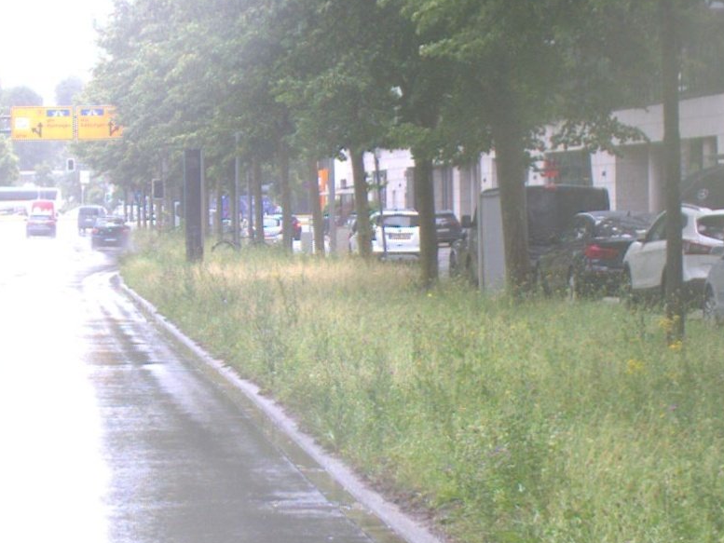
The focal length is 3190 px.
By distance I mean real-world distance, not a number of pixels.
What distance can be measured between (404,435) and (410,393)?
1704 mm

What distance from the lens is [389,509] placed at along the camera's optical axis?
1783cm

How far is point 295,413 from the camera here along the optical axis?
88.4 ft

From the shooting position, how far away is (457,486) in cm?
1734

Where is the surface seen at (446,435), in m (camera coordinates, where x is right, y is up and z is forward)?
(0.53, -1.01, 19.89)

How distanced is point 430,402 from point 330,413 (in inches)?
79.1

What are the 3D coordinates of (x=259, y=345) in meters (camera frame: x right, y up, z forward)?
(-1.04, -0.74, 32.37)

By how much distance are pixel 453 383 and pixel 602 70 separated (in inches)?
688

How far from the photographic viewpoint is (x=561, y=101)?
38.6 meters

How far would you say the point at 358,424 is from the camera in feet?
69.3

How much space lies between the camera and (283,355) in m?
30.0

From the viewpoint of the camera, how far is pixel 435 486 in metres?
17.4

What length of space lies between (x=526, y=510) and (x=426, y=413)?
192 inches

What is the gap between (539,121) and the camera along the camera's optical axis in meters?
41.1

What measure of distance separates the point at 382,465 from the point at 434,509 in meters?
2.86

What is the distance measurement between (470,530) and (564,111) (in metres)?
25.8

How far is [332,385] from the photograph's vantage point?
23289mm

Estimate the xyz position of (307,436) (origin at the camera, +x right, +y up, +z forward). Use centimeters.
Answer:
(-45, -137, 2681)
